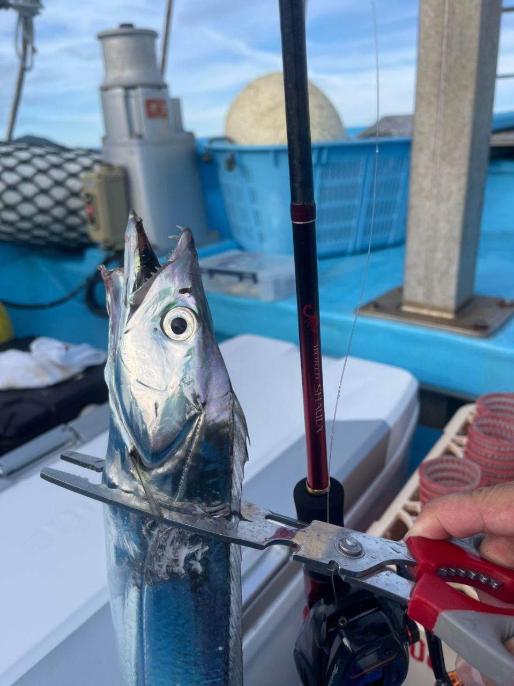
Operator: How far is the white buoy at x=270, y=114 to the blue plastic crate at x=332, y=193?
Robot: 0.40 m.
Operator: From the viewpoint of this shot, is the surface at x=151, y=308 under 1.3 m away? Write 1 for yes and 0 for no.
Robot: 1
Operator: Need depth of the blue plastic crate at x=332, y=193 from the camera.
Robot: 1.88 m.
